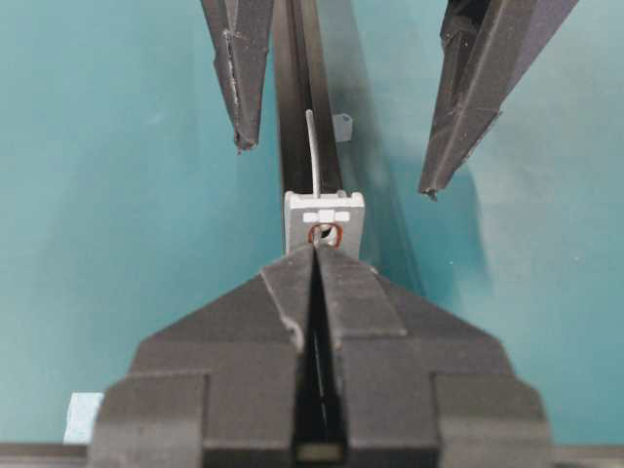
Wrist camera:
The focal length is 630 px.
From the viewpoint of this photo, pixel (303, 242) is 17 centimetres away.
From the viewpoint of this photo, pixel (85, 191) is 24 centimetres away.
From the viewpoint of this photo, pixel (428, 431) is 8 centimetres away.
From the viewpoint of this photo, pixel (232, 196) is 25 centimetres away.
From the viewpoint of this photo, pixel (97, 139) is 26 centimetres away.
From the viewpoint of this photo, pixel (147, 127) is 27 centimetres away.
